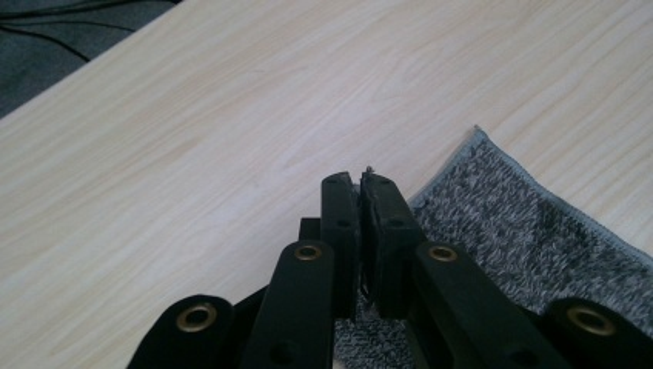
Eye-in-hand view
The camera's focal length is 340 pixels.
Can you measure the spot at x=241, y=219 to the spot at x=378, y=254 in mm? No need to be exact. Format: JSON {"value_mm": 144}
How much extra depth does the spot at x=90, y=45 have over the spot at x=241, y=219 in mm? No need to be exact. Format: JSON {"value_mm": 889}
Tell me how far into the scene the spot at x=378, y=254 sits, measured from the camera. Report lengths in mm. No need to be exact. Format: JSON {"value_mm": 83}
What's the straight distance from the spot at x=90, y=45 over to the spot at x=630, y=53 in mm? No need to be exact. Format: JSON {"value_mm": 1375}
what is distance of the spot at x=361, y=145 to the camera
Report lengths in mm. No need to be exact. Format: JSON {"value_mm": 217}
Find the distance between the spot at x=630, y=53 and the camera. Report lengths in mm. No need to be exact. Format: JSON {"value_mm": 217}
